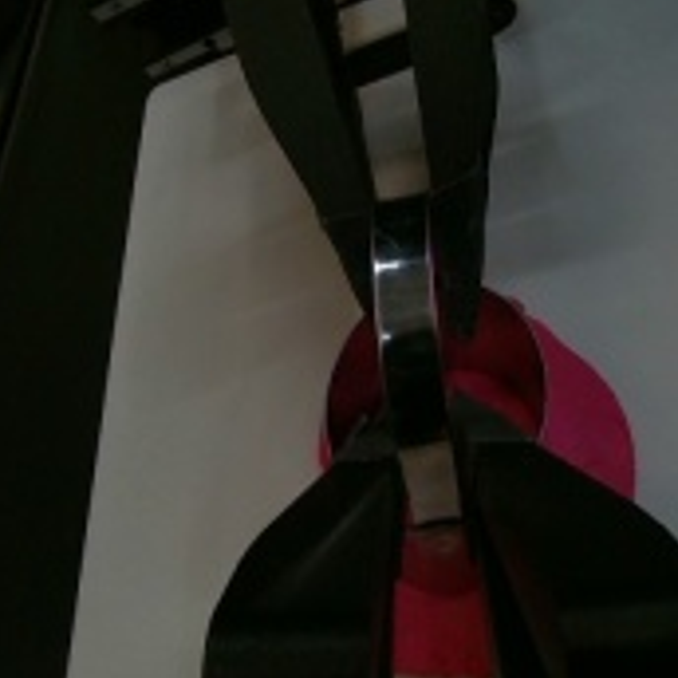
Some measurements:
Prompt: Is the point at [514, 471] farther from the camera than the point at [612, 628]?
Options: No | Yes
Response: Yes

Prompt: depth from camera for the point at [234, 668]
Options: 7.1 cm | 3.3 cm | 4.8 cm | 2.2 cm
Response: 7.1 cm

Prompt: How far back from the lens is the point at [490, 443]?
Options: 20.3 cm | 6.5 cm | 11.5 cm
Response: 11.5 cm

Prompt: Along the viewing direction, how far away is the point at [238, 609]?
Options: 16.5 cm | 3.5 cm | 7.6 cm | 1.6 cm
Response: 7.6 cm

